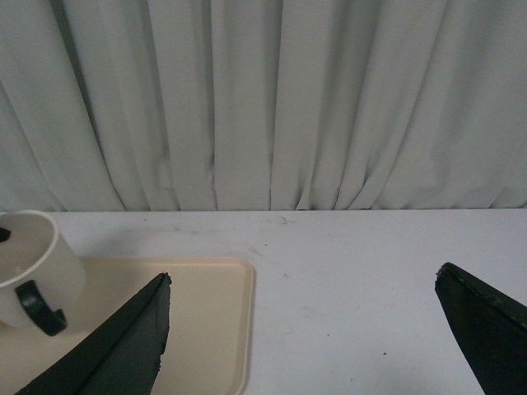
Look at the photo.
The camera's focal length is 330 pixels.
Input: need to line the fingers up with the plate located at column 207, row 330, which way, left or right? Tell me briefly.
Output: Left, that's it.
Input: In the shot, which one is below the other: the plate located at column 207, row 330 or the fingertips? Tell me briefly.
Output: In the shot, the plate located at column 207, row 330 is below the fingertips.
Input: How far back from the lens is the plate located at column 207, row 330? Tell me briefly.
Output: Roughly 39.6 centimeters.
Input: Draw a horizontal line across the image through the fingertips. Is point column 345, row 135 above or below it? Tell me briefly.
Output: In the image, point column 345, row 135 is above the fingertips.
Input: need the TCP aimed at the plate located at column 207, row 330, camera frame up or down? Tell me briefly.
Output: Needs to go down.
